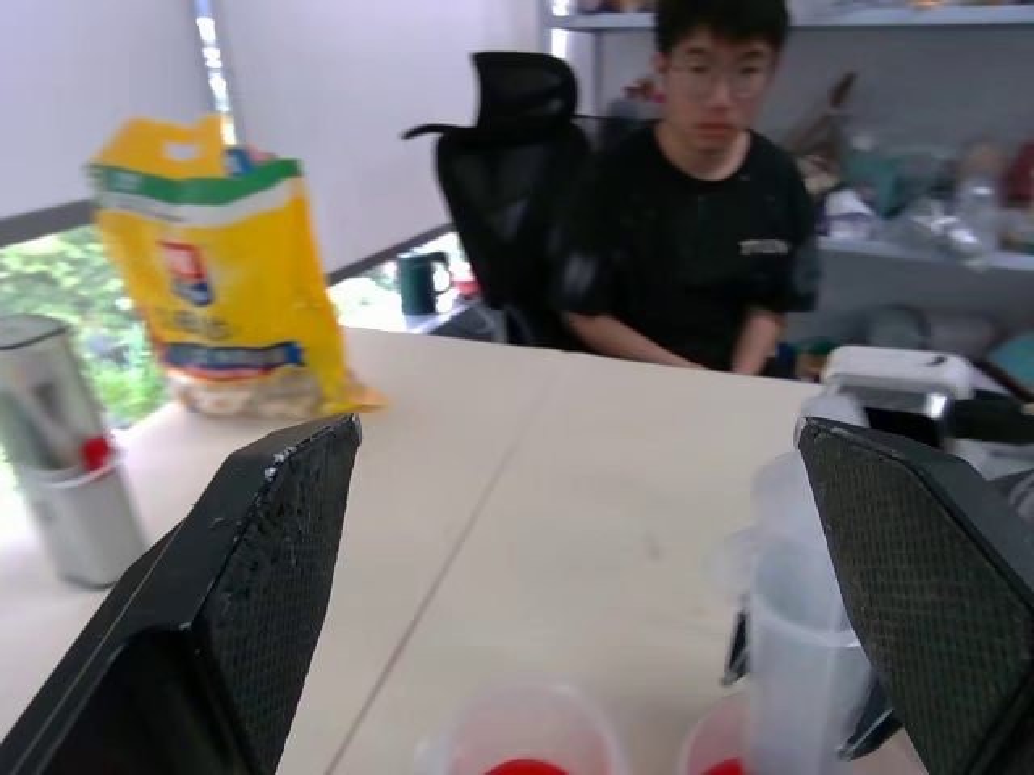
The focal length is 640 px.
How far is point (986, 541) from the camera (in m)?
0.063
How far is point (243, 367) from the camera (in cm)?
59.5
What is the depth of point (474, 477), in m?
0.562
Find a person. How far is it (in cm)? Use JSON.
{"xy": [703, 225], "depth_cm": 102.1}
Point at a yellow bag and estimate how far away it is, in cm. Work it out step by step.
Position in the image: (226, 268)
Opposite edges: (172, 124), (275, 415)
Size in pixels = sqrt((275 - 172)^2 + (415 - 124)^2) = 309 px
Real size ≈ 27.3 cm
Distance from the camera = focal length * real size / size in pixels = 640 * 27.3 / 309 = 56.5 cm
